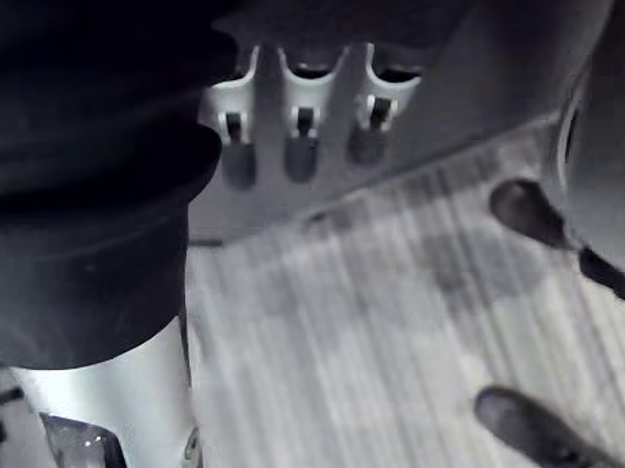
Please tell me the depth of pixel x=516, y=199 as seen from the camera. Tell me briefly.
Depth: 537 millimetres.
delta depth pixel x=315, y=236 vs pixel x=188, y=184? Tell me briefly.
It's 616 millimetres deeper.
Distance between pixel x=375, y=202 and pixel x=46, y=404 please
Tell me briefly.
595 millimetres
